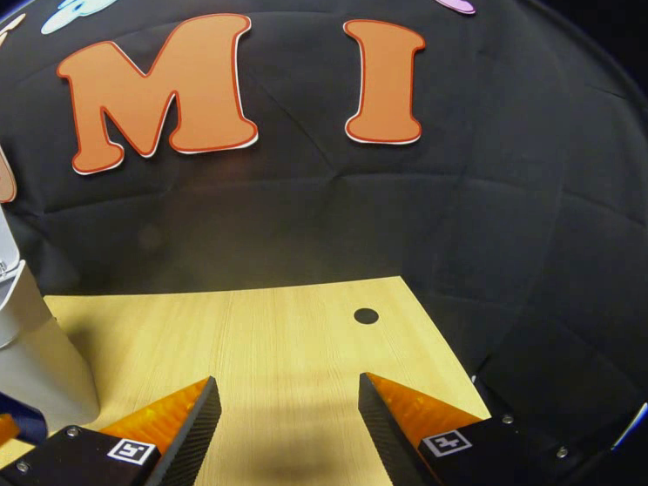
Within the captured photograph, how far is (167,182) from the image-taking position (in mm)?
428

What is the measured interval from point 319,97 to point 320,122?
5.0 cm

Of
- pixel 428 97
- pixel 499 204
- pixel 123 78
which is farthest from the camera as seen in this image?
pixel 499 204

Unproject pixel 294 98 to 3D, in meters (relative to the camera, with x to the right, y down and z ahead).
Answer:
(-0.036, -0.261, 0.388)

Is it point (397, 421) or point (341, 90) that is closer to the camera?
point (397, 421)

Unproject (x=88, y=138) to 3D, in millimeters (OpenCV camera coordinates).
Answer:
(-401, -227, 328)

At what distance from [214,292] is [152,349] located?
22.2 centimetres

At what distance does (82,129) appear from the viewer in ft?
1.03

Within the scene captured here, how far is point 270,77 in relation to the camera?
0.36 metres

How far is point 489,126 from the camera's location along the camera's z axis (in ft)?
1.53

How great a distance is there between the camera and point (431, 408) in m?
0.10

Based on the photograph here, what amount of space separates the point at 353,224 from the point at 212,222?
27.9 centimetres

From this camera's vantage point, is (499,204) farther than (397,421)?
Yes

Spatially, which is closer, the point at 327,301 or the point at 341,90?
the point at 341,90

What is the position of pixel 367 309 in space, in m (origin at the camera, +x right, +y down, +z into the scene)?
(0.097, 0.161, 0.584)

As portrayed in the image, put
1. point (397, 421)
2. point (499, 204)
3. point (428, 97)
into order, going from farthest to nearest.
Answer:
point (499, 204) → point (428, 97) → point (397, 421)

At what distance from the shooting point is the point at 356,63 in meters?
0.36

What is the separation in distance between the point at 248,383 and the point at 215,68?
586 millimetres

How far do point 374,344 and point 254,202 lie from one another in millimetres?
377

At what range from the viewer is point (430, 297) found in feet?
2.46

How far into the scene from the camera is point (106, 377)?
0.36 metres

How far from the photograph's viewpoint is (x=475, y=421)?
8.4 cm

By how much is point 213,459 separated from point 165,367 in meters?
0.23
